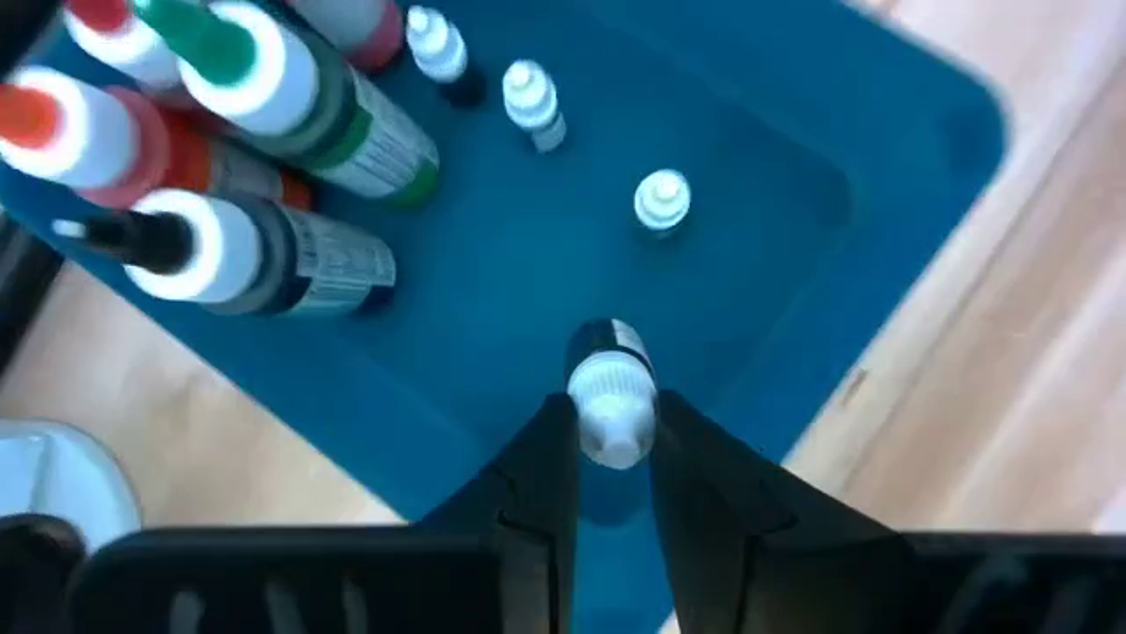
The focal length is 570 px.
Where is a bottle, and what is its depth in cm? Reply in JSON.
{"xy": [268, 78], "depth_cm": 13.4}
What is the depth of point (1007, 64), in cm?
20.5
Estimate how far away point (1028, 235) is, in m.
0.203
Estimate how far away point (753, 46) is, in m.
0.182
